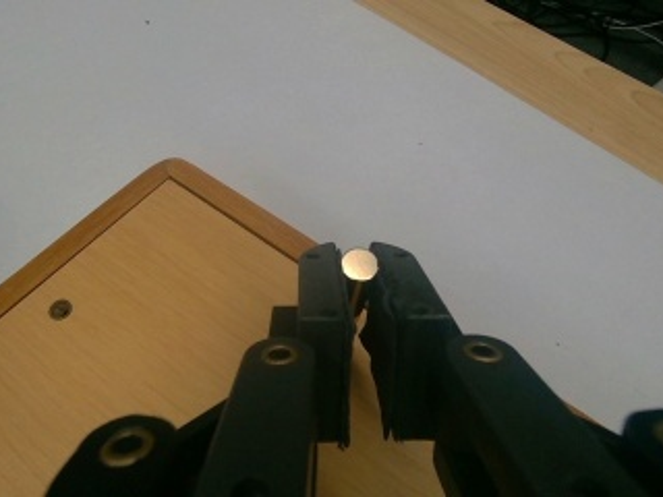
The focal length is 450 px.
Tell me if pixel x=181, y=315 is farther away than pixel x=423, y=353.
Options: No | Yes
Yes
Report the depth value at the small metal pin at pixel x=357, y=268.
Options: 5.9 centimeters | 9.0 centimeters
9.0 centimeters
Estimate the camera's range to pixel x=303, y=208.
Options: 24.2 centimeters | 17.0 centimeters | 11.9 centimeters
17.0 centimeters
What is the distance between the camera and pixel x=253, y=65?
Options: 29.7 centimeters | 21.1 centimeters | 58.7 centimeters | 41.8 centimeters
21.1 centimeters
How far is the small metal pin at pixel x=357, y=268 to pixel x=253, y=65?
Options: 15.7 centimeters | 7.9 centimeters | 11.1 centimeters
15.7 centimeters
